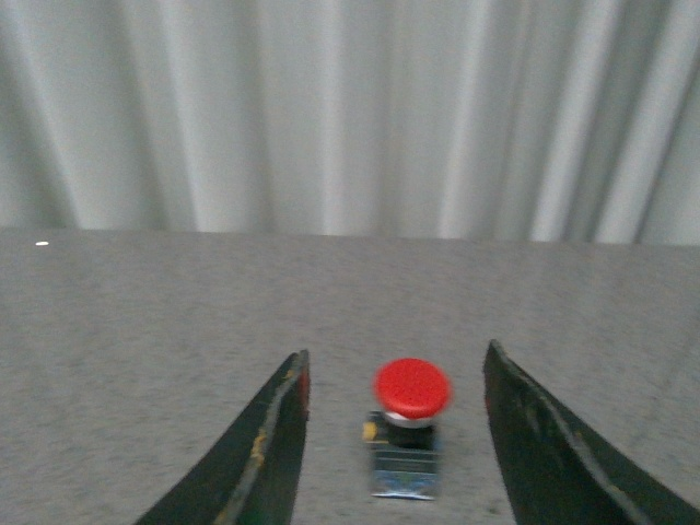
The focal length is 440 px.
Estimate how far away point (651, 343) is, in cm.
36.6
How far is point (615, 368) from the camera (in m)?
0.34
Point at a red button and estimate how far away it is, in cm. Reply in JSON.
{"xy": [411, 387], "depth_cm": 21.4}
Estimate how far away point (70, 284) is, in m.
0.46
